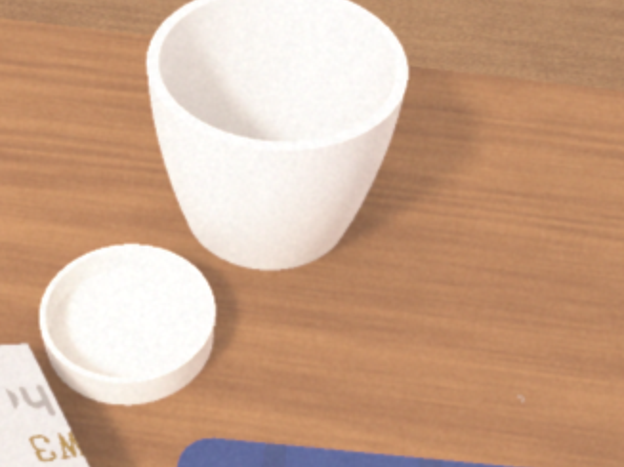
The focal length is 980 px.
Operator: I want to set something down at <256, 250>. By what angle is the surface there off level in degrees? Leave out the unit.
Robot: 76
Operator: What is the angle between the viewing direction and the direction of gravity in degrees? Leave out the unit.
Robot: 43
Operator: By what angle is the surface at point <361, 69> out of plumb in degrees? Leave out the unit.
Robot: 6
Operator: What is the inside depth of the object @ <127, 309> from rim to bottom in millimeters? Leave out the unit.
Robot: 10
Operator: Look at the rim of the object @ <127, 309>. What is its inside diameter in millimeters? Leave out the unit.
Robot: 53
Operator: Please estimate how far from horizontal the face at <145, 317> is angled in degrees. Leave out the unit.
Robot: 0
